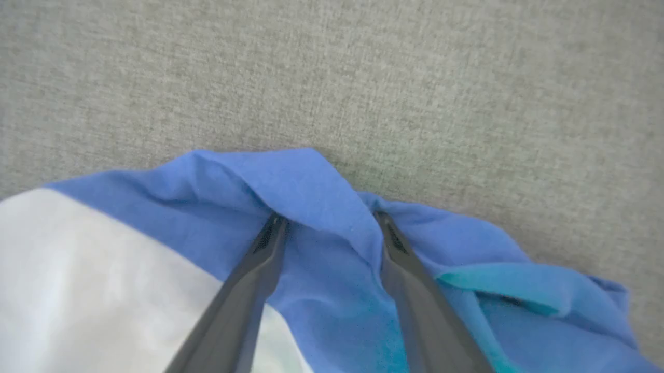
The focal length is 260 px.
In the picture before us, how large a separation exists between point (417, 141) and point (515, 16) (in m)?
0.06

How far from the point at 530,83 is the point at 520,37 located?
18 mm

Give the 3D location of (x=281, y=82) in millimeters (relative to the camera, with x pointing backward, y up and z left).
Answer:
(-95, 39, 18)

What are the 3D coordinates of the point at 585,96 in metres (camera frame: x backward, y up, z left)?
(-0.101, 0.037, -0.106)

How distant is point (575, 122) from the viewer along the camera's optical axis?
10.2cm

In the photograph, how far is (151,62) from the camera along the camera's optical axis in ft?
0.31

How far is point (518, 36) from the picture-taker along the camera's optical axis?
3.79 inches

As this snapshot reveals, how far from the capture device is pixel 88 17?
9.1cm

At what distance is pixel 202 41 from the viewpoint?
0.09 meters

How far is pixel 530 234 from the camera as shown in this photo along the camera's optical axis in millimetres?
108

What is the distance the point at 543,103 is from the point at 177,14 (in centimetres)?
14.5

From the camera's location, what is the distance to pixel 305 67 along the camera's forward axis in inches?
3.73

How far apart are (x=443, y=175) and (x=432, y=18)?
0.196ft

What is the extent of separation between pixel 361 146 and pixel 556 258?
3.96 inches

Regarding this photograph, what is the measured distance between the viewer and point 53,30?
91mm

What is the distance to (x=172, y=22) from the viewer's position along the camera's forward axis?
0.09 metres

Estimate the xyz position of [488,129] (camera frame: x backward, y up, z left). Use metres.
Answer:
(-0.100, 0.022, -0.063)
